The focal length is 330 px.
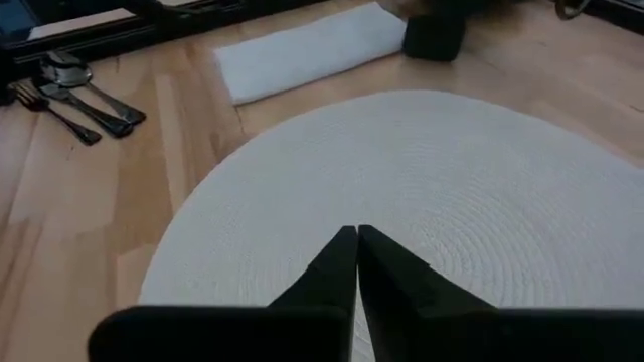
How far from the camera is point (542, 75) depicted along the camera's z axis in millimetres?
338

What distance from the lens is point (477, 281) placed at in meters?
0.19

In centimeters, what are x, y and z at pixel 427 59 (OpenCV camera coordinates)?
(12.0, -14.3, 37.5)

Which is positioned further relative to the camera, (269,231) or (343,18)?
(343,18)

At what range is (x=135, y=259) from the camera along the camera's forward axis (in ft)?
0.77

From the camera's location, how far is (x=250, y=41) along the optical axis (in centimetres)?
42.8

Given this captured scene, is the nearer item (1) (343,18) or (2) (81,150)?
(2) (81,150)

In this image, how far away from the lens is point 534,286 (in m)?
0.19

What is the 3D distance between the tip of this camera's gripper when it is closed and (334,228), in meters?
0.12

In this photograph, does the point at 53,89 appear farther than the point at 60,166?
Yes

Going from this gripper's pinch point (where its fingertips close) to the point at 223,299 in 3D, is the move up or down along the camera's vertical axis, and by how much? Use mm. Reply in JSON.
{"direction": "down", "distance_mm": 56}

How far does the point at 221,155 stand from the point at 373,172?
140 millimetres

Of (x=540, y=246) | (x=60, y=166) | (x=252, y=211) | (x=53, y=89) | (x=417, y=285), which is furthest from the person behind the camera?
(x=53, y=89)

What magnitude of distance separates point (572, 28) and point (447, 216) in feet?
1.15

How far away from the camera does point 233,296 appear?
0.679ft

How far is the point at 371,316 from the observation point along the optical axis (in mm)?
85

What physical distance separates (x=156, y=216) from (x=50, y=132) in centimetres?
19.9

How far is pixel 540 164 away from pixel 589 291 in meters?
0.11

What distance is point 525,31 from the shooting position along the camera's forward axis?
40.1 centimetres

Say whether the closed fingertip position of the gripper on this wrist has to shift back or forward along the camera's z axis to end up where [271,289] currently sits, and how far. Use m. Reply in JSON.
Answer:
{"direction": "forward", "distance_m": 0.098}

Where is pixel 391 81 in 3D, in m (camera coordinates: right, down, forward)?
(0.074, -0.110, 0.354)

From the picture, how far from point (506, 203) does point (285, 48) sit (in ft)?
1.03

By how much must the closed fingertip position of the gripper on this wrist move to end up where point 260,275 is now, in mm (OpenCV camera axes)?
(-53, 43, 106)

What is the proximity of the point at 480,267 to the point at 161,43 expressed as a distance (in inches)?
19.18

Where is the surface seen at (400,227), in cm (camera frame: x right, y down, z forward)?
(5.3, 3.1, 22.3)

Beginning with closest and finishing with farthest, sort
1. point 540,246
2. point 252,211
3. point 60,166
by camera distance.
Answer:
point 540,246, point 252,211, point 60,166

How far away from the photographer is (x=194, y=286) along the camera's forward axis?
0.706ft
